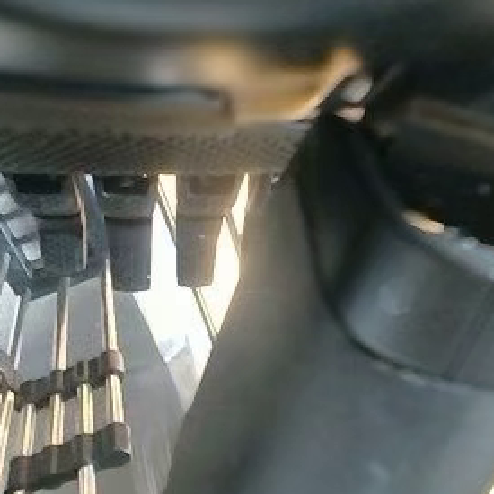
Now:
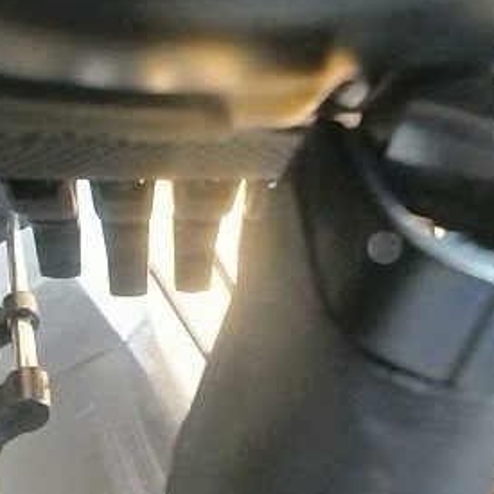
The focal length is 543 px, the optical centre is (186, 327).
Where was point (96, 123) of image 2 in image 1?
on the gripper
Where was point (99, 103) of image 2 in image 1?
on the gripper
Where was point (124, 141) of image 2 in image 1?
on the gripper
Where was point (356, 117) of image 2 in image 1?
on the gripper
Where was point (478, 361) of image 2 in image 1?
on the gripper
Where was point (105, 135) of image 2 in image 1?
on the gripper
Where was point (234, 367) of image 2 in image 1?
on the gripper
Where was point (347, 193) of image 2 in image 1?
on the gripper
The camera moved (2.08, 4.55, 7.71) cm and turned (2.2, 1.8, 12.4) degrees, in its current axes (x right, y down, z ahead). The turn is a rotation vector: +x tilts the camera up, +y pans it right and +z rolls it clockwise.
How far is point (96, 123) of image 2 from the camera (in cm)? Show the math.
Match in image 1: it moves with the camera, so can't triangulate
Depth ≈ 6.1 cm
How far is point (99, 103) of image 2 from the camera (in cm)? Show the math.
Match in image 1: it moves with the camera, so can't triangulate
Depth ≈ 5.6 cm
